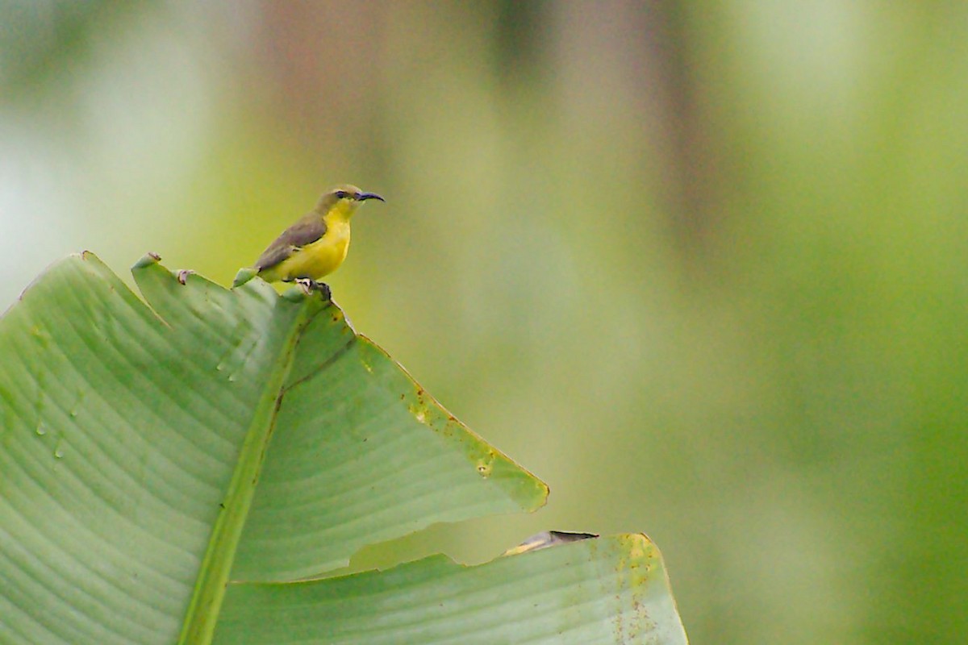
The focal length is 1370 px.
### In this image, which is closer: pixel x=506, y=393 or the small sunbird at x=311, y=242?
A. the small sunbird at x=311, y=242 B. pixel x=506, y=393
A. the small sunbird at x=311, y=242

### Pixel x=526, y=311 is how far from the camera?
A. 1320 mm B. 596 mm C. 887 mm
C. 887 mm

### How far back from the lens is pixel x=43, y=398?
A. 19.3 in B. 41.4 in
A. 19.3 in

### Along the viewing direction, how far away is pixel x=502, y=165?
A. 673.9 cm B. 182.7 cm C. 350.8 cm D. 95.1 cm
D. 95.1 cm

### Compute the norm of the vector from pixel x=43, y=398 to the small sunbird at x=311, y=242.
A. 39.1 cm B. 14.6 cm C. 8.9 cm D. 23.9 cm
D. 23.9 cm

